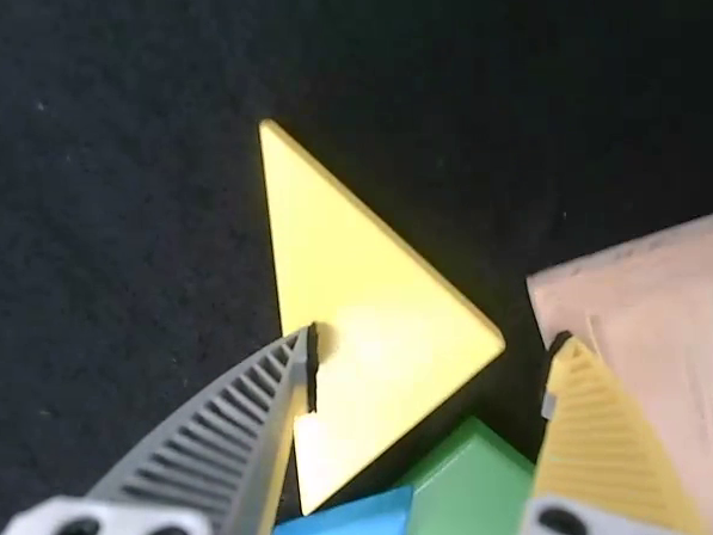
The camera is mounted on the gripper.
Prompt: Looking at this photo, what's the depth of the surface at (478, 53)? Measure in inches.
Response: around 4.2 in

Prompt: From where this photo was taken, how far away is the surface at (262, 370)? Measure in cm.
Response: around 10.7 cm

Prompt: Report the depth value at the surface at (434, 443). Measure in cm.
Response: around 14.2 cm

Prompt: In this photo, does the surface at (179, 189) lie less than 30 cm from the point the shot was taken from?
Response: yep

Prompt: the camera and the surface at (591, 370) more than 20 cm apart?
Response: nope

